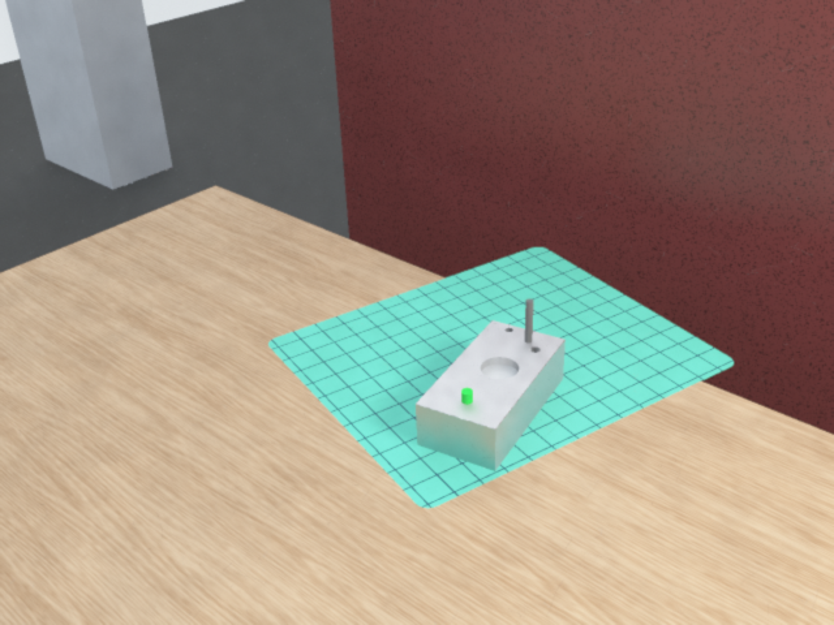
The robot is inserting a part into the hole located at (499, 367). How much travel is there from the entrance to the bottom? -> 0.9 centimeters
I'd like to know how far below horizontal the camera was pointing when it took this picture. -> 32°
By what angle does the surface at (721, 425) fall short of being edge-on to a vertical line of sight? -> 90°
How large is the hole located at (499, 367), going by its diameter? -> 4.3 centimeters
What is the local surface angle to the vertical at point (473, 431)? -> 0°
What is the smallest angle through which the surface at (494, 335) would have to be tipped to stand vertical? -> 90°
